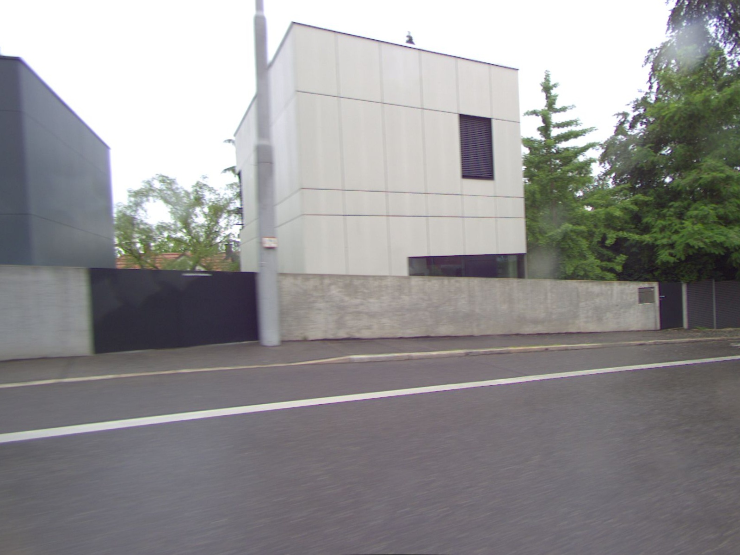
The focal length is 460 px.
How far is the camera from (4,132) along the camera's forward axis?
1015 centimetres

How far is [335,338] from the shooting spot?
959 centimetres

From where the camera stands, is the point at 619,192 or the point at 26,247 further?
the point at 619,192

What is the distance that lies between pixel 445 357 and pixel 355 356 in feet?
5.56

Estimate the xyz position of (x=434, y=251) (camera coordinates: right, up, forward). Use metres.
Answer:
(1.81, 0.69, 12.62)

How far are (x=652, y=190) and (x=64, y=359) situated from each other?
57.4 ft

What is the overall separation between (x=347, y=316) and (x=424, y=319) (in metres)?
1.94

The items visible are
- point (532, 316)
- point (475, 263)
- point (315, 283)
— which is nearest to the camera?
point (315, 283)

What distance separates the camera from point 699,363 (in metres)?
8.11

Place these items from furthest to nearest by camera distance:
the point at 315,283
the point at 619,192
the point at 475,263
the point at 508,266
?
the point at 508,266 > the point at 619,192 > the point at 475,263 > the point at 315,283

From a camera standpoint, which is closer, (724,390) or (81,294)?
(724,390)

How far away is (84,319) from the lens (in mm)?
7730

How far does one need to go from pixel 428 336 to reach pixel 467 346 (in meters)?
1.50

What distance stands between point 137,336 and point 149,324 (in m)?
0.26

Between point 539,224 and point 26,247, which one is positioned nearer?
point 26,247

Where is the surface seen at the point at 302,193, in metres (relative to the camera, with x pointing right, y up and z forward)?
(-1.60, 1.94, 11.11)

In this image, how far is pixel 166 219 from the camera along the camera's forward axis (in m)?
31.2

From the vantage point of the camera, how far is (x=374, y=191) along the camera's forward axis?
1188cm

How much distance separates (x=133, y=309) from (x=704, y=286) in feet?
57.4

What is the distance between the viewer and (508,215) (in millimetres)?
13715

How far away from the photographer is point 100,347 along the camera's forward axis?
7.83 meters

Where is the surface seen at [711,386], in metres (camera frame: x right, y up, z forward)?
(4.91, -1.51, 6.22)

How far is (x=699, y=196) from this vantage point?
654 inches
